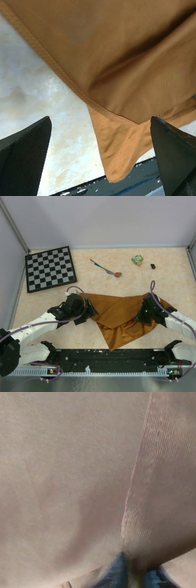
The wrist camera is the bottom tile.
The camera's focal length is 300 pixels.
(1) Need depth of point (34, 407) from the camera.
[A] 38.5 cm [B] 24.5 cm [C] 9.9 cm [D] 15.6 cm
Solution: D
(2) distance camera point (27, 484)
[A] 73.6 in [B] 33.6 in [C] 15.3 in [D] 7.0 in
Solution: D
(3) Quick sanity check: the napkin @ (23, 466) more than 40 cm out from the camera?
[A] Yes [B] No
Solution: B
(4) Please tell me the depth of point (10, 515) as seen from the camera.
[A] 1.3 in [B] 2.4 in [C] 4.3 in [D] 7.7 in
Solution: D
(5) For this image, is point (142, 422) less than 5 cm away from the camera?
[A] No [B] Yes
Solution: A
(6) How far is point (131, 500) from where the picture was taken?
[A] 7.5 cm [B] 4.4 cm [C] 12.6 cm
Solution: C
